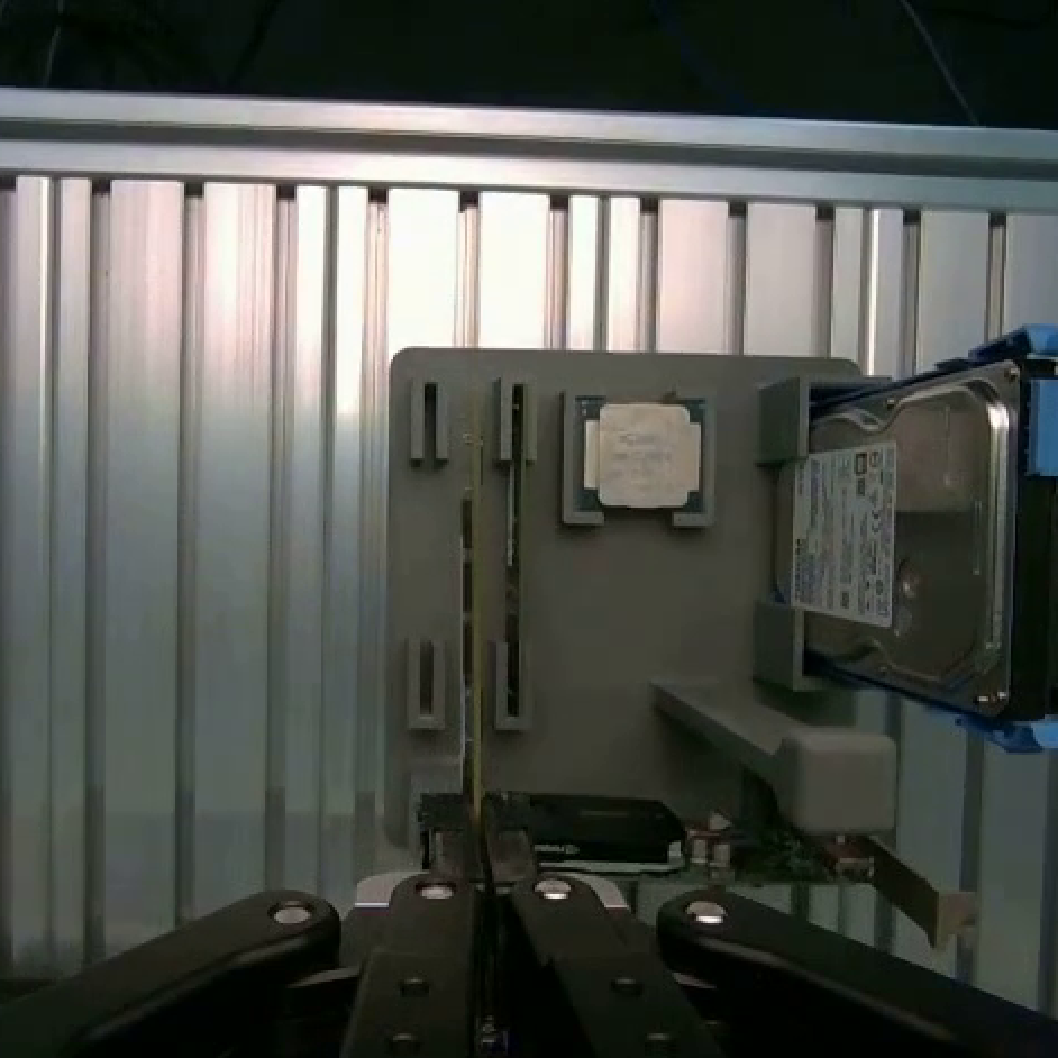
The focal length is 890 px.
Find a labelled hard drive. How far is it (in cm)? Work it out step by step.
Position in the image: (919, 544)
Endpoints: (927, 376), (927, 699)
Apparent size = 699 - 376 = 323 px
Real size ~ 10.2 cm
Distance from the camera = focal length * real size / apparent size = 890 * 10.2 / 323 = 28.1 cm
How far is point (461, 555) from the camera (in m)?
0.375
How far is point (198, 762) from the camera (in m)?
0.385
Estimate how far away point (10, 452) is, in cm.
37.9
